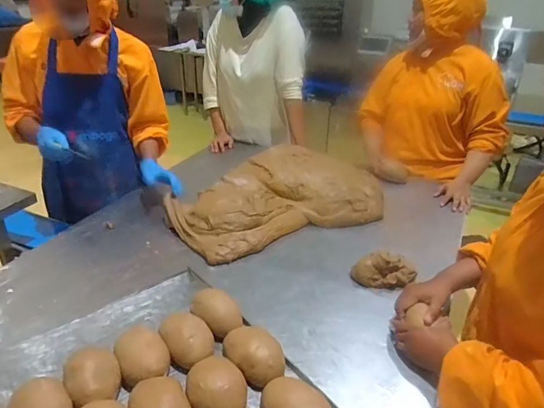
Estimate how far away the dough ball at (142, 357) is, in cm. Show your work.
Edge pixels: (131, 328), (150, 377)
Physical size ≈ 10.0 cm
Size in the image = sqrt((150 - 131)^2 + (377 - 328)^2) = 53 px
Focal length ≈ 430 px
Depth = focal length * physical size / size in the image = 430 * 10.0 / 53 = 81.1 cm
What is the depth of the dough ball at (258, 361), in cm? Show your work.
Edge pixels: (234, 329), (276, 377)
Physical size ≈ 12.4 cm
Size in the image = sqrt((276 - 234)^2 + (377 - 329)^2) = 64 px
Depth = focal length * physical size / size in the image = 430 * 12.4 / 64 = 83.3 cm
